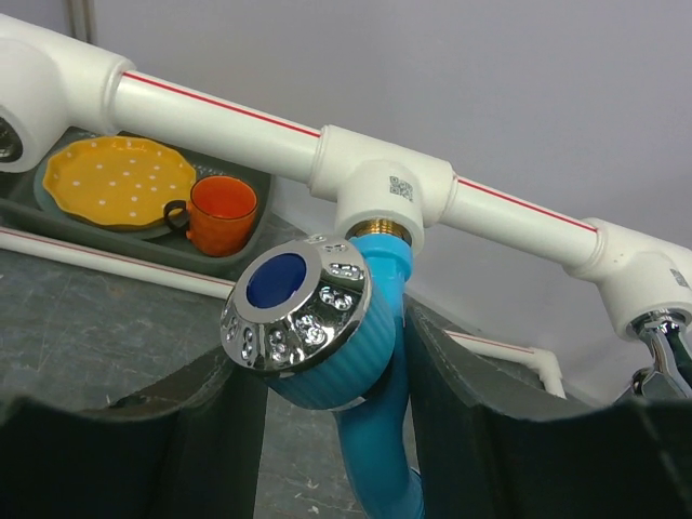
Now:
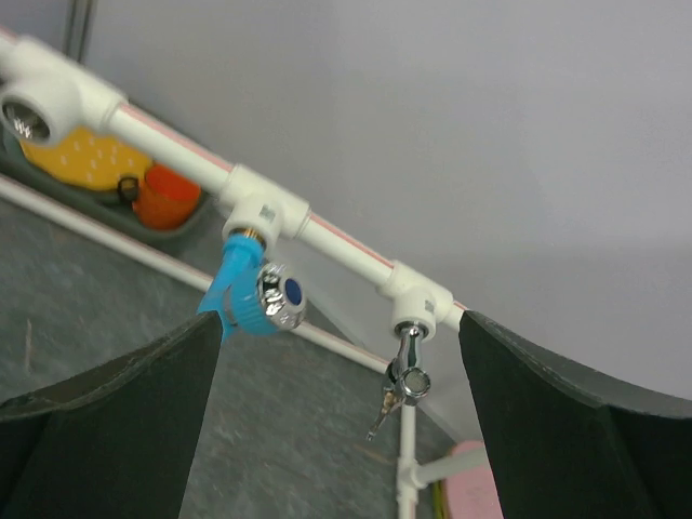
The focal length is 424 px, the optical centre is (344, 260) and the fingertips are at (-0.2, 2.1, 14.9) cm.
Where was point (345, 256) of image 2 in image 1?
[524, 231]
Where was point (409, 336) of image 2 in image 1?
[663, 335]
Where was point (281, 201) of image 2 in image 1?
[411, 165]
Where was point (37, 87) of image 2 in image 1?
out of view
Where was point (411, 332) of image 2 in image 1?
[663, 327]
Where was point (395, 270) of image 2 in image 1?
[602, 235]
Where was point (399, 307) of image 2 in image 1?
[626, 292]
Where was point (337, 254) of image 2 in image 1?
[511, 230]
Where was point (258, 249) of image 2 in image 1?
[403, 249]
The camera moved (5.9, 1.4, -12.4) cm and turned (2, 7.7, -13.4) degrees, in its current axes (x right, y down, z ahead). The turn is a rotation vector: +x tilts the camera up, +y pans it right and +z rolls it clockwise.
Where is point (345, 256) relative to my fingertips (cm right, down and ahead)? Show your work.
Same point in image 1: (524, 231)
Lens distortion: small
Corrected for the turn = (524, 231) rotated by (-2, -7.7, 13.4) degrees = (460, 281)
Shift in x = 460 - 345 = 115 px
Pixels from centre = 460 - 344 = 116 px
Depth = (focal length × move right - pixels from centre × move ahead) / shift = (424 × 5.9 - 116 × (-12.4)) / 115 = (2501.6 - (-1438.4)) / 115 = 3940 / 115 = 34.3 cm
Right of the camera = (x - centre x) × depth / focal length = (345 - 344) × 34.3 / 424 = 0.1 cm
Down from the camera = (y - centre y) × depth / focal length = (256 - 260) × 34.3 / 424 = -0.3 cm
Offset = (right, down, depth) - fingertips = (0.1, -0.3, 34.3) - (-0.2, 2.1, 14.9) = (0.3, -2.4, 19.4) cm
Between the fingers? no
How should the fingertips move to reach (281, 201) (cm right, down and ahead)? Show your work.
Same point in image 1: (411, 165)
Lens distortion: small
Corrected for the turn = (411, 165) rotated by (-2, -7.7, 13.4) degrees = (372, 193)
Shift in x = 372 - 281 = 91 px
Pixels from centre = 372 - 344 = 28 px
Depth = (focal length × move right - pixels from centre × move ahead) / shift = (424 × 5.9 - 28 × (-12.4)) / 91 = (2501.6 - (-347.2)) / 91 = 2848.8 / 91 = 31.3 cm
Right of the camera = (x - centre x) × depth / focal length = (281 - 344) × 31.3 / 424 = -4.7 cm
Down from the camera = (y - centre y) × depth / focal length = (201 - 260) × 31.3 / 424 = -4.4 cm
Offset = (right, down, depth) - fingertips = (-4.7, -4.4, 31.3) - (-0.2, 2.1, 14.9) = (-4.5, -6.5, 16.4) cm
Between the fingers? no
